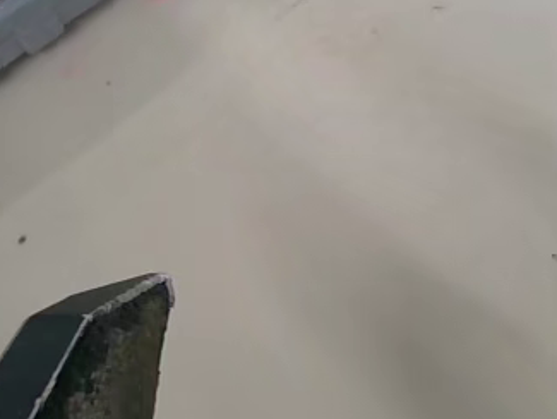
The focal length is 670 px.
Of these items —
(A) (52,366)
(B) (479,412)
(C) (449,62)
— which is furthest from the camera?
(C) (449,62)

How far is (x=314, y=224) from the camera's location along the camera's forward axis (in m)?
0.178

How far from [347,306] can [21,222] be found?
0.312 feet

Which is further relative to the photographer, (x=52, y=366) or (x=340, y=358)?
(x=340, y=358)

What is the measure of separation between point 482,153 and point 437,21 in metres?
0.048

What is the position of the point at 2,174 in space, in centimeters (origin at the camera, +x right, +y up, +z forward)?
(-8.0, 1.0, 20.2)

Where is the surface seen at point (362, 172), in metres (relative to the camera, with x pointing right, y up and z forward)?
(0.023, 0.010, 0.183)

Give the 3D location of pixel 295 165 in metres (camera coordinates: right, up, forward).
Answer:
(0.005, 0.012, 0.187)

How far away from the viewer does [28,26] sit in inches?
8.42

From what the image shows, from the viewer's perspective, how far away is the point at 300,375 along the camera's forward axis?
158 millimetres

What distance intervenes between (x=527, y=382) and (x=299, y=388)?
52 millimetres

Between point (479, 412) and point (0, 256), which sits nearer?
point (479, 412)

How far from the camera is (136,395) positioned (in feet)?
0.273

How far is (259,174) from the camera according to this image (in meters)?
0.188

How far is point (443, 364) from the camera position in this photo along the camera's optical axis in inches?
6.01

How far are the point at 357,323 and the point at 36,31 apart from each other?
0.135 m

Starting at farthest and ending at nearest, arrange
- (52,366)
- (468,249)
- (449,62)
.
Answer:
(449,62), (468,249), (52,366)

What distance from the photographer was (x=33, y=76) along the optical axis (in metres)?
0.217

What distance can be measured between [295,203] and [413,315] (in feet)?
0.146

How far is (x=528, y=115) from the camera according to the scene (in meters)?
0.182

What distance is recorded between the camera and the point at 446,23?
0.202 metres

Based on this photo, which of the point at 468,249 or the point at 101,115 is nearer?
the point at 468,249

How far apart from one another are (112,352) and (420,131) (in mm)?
130
